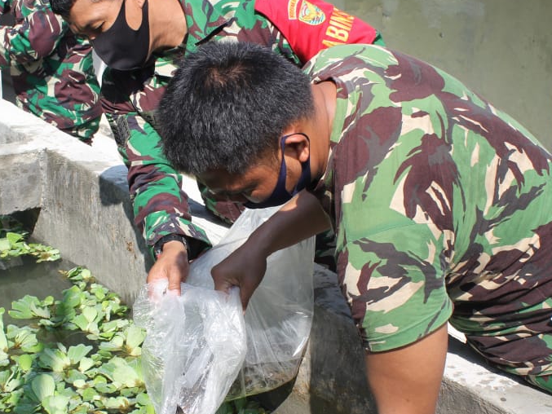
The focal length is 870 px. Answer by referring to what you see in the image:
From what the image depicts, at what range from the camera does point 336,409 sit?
9.73ft

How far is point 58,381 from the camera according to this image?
3.50 meters

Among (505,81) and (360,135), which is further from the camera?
(505,81)

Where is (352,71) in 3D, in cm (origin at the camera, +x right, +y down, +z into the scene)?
(15, -28, 181)

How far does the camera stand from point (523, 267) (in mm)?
1919

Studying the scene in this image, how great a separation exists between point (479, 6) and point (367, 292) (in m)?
3.52

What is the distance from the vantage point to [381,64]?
184 centimetres

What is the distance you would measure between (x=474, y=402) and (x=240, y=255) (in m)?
0.73

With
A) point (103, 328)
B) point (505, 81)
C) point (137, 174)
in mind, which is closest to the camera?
point (137, 174)

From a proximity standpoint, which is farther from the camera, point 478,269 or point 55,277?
point 55,277

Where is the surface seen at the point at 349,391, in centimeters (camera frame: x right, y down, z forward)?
(24, 60, 288)

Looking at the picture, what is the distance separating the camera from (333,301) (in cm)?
288

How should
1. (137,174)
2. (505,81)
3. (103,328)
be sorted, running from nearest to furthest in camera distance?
(137,174) → (103,328) → (505,81)

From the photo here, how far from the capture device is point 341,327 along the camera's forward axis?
9.27 ft

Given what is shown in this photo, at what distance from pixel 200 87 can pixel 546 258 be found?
32.6 inches

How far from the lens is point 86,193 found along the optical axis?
14.0 feet

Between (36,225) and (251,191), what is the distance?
3.48 meters

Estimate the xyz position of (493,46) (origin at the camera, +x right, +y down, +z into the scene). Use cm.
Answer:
(113, -84, 472)

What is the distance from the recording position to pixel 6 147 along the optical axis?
468cm

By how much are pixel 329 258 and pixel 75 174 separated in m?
1.73

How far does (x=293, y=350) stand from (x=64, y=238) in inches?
84.5

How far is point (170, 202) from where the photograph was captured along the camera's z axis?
2.97 metres

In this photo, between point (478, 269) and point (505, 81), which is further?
point (505, 81)
